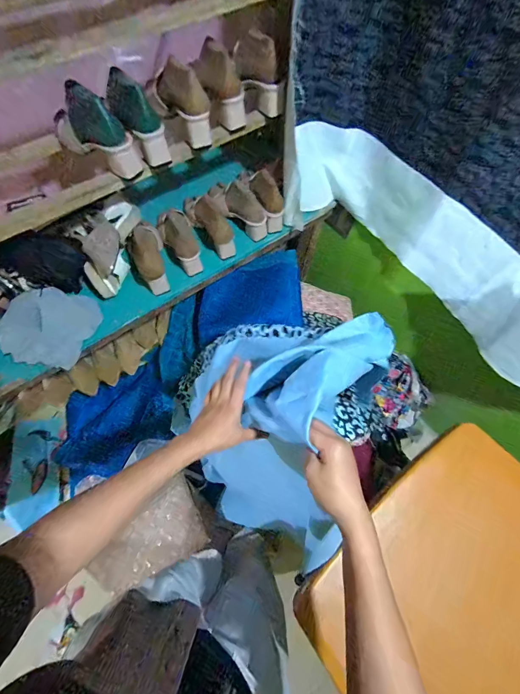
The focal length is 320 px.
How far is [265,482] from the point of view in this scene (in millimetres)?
1076

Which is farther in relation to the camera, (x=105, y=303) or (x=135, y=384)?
(x=135, y=384)

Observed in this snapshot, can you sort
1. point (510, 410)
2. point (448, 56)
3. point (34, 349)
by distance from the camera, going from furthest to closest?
point (510, 410) → point (34, 349) → point (448, 56)

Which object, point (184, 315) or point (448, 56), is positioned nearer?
point (448, 56)

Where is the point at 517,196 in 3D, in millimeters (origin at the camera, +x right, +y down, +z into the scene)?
(476, -279, 582)

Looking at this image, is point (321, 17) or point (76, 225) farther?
point (76, 225)

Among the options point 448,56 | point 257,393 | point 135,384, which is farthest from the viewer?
point 135,384

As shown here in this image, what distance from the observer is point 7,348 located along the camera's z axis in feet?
2.26

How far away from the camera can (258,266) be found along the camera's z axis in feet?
3.23

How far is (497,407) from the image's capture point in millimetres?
1004

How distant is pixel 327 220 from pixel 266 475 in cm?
88.6

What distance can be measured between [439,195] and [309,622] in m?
0.86

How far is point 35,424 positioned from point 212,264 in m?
0.94

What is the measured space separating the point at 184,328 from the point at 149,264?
39.7 centimetres

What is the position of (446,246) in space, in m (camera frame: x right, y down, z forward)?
(0.447, -0.240, 0.754)

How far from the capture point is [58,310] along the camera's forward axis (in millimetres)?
730

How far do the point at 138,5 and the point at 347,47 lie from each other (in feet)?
1.45

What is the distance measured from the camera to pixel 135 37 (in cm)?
69.1

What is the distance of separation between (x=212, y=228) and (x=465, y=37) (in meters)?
0.58

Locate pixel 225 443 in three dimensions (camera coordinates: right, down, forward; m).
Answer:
(-0.050, 0.140, 0.461)

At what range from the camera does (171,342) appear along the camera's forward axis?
1.12 meters

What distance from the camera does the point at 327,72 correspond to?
0.67 m

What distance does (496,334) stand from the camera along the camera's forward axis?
2.364 ft
